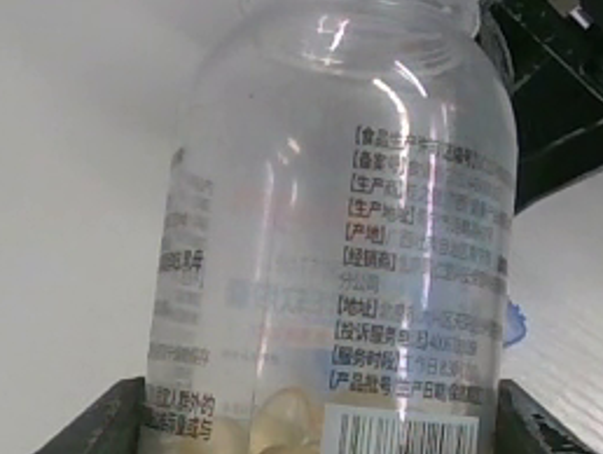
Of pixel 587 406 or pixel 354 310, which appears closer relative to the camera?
pixel 354 310

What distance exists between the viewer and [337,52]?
4.92 inches

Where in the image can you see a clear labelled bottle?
(337, 239)

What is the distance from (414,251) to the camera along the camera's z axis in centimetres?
11.9

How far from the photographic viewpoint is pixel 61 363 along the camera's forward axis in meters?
0.416

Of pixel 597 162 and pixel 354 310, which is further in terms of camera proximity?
pixel 597 162

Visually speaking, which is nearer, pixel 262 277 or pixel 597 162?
pixel 262 277

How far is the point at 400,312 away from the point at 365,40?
3.7cm

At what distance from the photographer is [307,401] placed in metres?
0.113

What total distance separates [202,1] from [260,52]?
38.2 centimetres

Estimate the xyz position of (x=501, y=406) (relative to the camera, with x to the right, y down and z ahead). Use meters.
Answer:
(0.029, 0.026, 0.128)

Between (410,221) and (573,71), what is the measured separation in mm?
215

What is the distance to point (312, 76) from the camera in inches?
4.88

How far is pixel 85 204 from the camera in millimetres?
449

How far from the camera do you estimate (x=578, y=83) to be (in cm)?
31.8

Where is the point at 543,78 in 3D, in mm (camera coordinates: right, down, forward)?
(85, -52, 322)

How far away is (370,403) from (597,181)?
0.359 m

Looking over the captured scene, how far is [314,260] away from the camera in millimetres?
117
